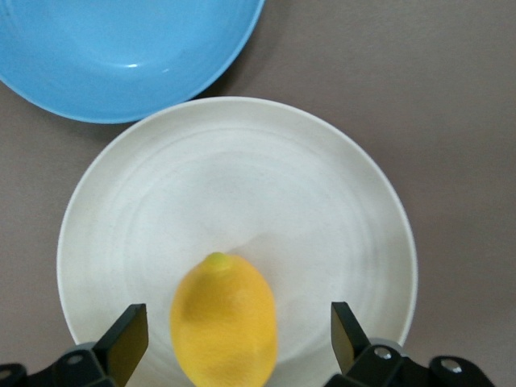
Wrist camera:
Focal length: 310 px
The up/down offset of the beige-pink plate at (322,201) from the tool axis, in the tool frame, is 5.0 cm up.
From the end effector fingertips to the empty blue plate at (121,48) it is 18.8 cm.
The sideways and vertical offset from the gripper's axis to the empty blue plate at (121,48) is 8.4 cm left and 15.4 cm up.
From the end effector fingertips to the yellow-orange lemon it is 1.5 cm.
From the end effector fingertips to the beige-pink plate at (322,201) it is 8.7 cm.
